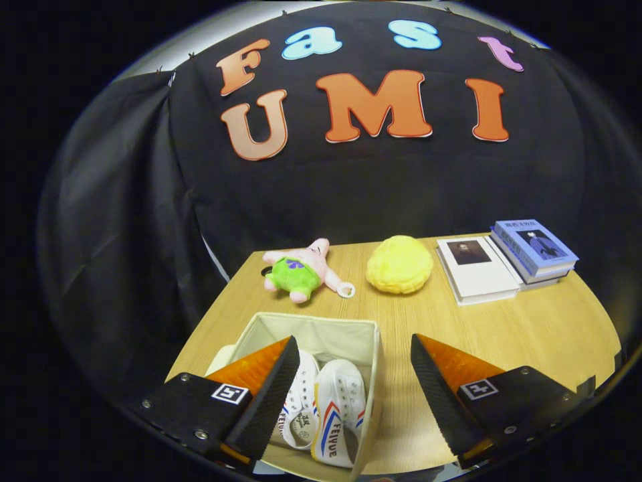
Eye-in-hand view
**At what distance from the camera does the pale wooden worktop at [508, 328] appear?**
Somewhere near 11.2 in.

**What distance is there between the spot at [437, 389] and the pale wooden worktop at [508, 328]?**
Estimated: 15.8 in.

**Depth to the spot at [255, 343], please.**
11.1 in from the camera.

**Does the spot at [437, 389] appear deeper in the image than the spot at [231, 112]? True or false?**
false

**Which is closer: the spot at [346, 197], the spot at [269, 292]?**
It looks like the spot at [269, 292] is nearer.

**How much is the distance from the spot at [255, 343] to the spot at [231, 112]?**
The distance is about 36.7 in.

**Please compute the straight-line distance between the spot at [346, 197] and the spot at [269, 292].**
approx 18.3 in

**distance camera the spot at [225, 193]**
Looks like 35.9 in.

